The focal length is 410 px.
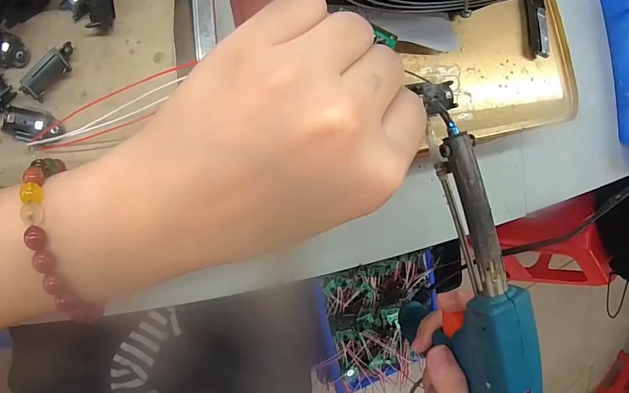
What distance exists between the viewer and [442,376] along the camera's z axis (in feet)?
0.708

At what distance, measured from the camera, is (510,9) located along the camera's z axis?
9.52 inches

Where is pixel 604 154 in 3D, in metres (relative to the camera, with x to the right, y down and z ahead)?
(0.354, -0.045, 0.401)

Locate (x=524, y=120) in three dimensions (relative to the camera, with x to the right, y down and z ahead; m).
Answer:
(0.142, -0.049, 0.245)

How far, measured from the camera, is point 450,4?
18.5 centimetres

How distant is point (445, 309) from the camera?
0.753 feet

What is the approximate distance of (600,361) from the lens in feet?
6.450

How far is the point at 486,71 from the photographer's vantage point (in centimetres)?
22.9

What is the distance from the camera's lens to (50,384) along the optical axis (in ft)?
1.048

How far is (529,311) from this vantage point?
17.5 cm

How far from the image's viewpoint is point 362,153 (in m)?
0.108

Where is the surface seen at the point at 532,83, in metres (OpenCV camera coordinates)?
(0.155, -0.077, 0.248)
